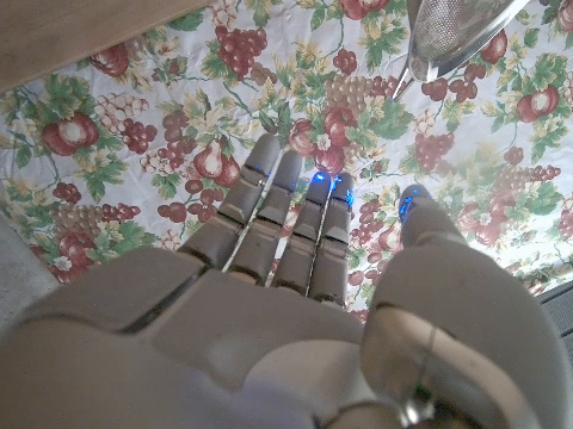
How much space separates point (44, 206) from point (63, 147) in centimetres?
12.3

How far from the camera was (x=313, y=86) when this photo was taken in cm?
52.0

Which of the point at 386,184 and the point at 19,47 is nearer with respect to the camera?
the point at 19,47

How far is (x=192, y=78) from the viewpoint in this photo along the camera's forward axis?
0.522 metres

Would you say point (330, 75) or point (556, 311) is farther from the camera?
point (556, 311)

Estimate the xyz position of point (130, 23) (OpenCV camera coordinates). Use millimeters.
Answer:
(-229, -266, 450)

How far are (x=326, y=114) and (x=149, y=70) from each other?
1.061 ft

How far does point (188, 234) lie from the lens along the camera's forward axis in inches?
23.94

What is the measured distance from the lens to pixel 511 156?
537 mm

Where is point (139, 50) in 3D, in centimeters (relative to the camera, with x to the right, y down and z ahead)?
(-24.9, -26.1, 51.2)

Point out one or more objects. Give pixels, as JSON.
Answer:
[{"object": "sieve", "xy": [455, 29]}]

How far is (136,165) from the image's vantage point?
0.569 metres

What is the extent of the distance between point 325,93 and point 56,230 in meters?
0.596

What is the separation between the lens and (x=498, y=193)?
55.9 cm

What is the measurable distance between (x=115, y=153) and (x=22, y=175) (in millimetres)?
174

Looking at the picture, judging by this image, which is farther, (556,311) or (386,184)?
(556,311)

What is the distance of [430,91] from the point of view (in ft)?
1.681

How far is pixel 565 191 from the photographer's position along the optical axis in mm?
553
